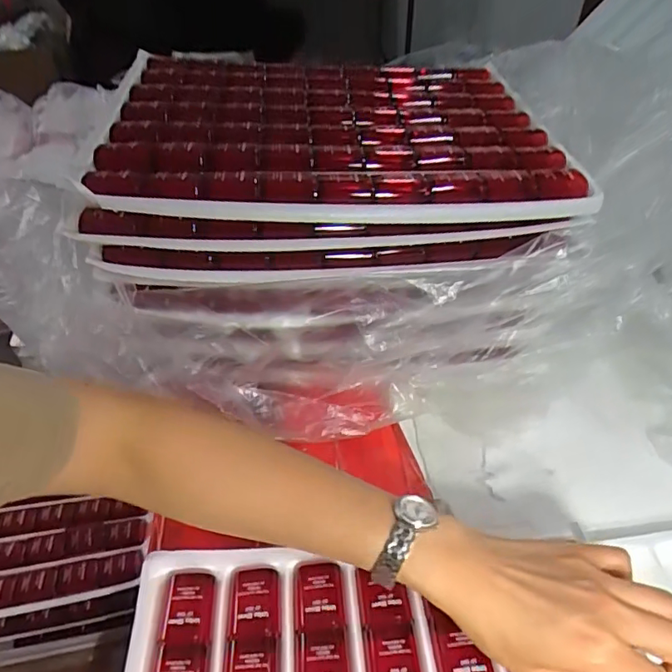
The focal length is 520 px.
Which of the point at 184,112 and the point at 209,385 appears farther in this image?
the point at 184,112

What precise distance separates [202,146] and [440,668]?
0.391 m

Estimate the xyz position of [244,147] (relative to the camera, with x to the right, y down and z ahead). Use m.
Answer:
(-0.069, -0.143, 0.398)

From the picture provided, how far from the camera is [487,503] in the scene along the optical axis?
43.3 cm

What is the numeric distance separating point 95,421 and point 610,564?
0.999ft

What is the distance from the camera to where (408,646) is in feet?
1.005

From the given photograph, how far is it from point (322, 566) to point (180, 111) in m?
0.386

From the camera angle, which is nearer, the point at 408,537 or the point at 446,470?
the point at 408,537

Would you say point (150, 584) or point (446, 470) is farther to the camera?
point (446, 470)

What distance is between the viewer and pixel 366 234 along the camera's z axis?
38.6 centimetres

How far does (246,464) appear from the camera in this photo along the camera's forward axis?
1.000ft

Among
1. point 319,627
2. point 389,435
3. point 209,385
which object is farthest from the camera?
point 389,435

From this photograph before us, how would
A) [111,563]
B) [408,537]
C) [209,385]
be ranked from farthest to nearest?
1. [111,563]
2. [209,385]
3. [408,537]

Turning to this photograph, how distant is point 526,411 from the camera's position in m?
0.429

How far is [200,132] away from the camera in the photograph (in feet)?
1.396

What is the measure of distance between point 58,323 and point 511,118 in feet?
1.401

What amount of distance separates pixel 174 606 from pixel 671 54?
73.6 centimetres

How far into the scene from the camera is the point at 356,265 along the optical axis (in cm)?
40.6

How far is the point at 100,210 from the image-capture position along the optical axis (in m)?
0.361

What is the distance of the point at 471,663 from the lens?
299 mm

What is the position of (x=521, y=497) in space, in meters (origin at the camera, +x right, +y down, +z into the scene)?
(0.153, 0.133, 0.431)

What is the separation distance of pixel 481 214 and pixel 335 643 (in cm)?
29.8

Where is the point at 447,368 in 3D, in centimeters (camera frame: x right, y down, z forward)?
(9.4, 2.7, 44.0)
